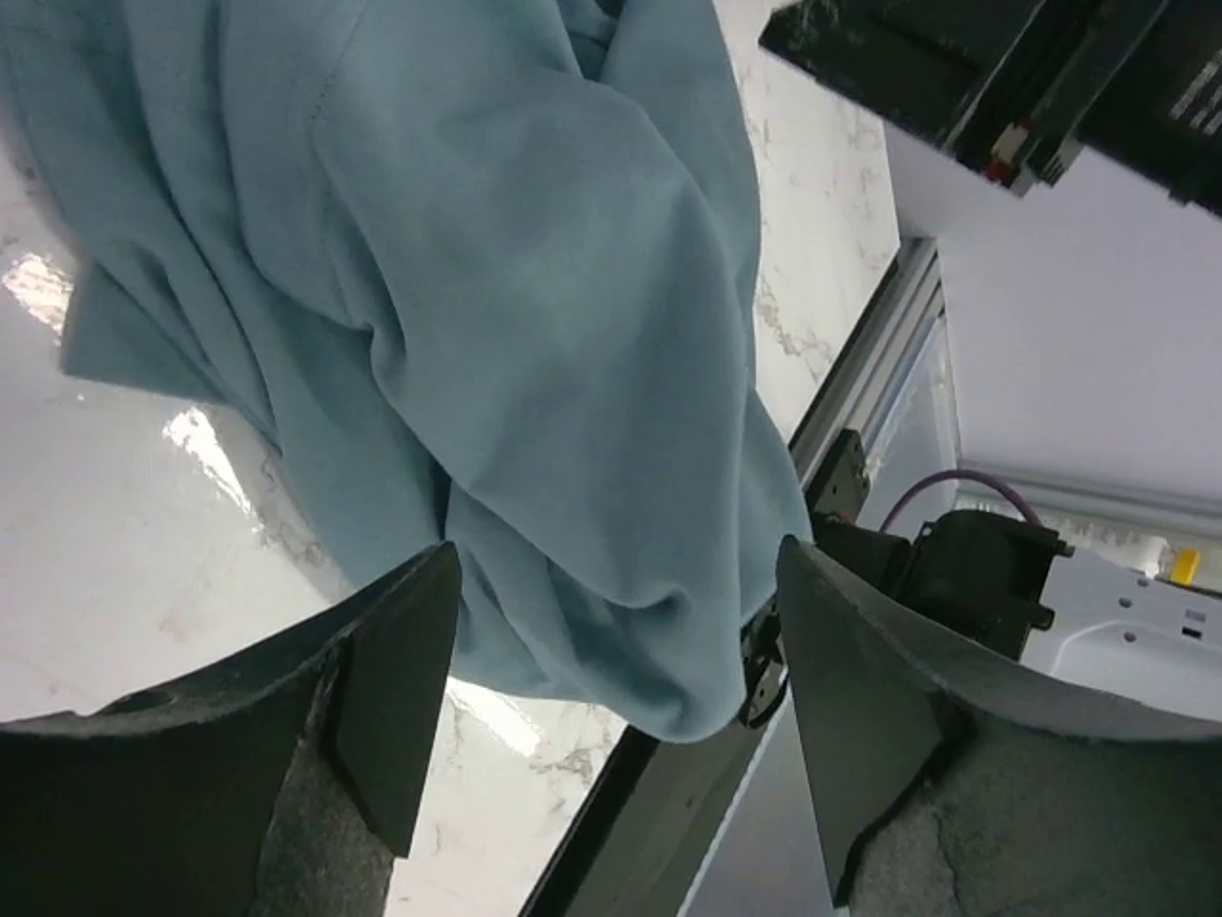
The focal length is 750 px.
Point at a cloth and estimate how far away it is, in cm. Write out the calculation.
Pixel: (443, 237)
Edges: (67, 370), (753, 370)
Apparent size = 753 − 67 = 686 px
Real size ≈ 16.4 cm
Distance from the camera = focal length × real size / apparent size = 750 × 16.4 / 686 = 17.9 cm
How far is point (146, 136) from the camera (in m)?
0.16
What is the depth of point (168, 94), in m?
0.16
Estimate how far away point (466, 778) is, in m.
0.30
